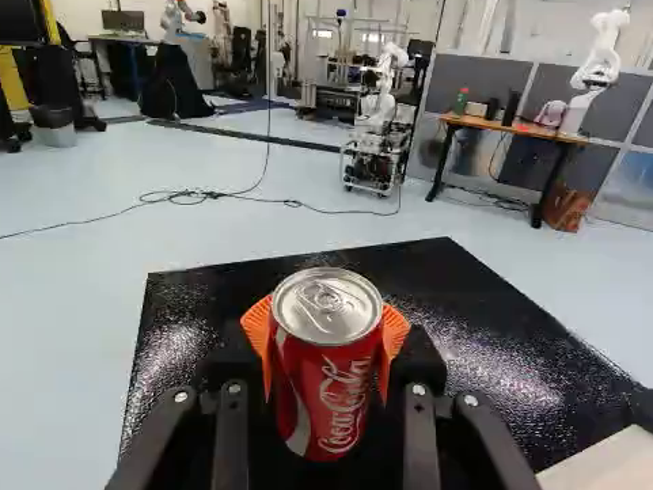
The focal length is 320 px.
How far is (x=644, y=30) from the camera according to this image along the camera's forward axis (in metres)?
5.66

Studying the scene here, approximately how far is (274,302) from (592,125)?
3608mm

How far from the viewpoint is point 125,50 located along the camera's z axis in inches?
225.75

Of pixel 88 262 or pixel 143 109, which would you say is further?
pixel 143 109

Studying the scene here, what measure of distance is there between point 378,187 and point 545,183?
1551mm

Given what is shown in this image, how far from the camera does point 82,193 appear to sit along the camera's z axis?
250.0 cm

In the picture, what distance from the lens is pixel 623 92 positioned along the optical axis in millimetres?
2589

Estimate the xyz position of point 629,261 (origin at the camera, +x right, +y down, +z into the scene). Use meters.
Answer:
(2.218, 0.122, 2.348)

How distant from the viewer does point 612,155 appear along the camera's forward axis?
276.4cm

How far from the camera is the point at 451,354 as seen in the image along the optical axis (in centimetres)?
33.8

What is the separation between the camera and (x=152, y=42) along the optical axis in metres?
5.51

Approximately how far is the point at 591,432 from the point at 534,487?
0.865 ft

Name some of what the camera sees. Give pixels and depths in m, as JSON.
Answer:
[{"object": "wooden desk", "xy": [513, 126], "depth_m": 2.585}, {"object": "red drink can", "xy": [326, 382], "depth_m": 0.163}]

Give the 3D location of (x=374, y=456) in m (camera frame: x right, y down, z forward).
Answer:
(0.037, 0.165, 0.249)

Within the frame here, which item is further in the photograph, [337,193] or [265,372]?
[337,193]

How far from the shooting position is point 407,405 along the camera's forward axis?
0.12 m

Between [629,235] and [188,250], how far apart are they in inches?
139.70

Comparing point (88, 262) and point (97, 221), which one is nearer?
point (88, 262)
